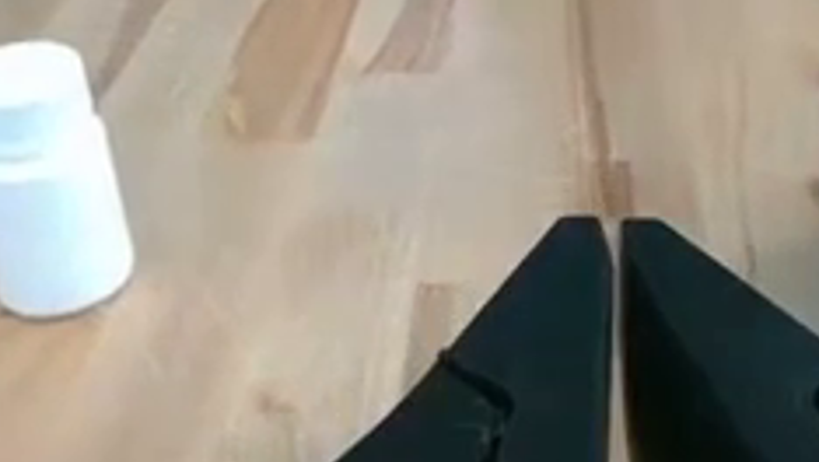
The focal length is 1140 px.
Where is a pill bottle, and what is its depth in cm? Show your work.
Position in the image: (36, 176)
Edge pixels: (5, 46), (72, 314)
Size in pixels = √((72 - 5)² + (314 - 46)²) = 276 px
Physical size ≈ 7.9 cm
Distance from the camera = focal length × physical size / size in pixels = 1140 × 7.9 / 276 = 32.6 cm
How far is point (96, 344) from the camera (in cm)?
31.9
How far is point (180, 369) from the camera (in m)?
0.310
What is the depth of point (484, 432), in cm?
6.6
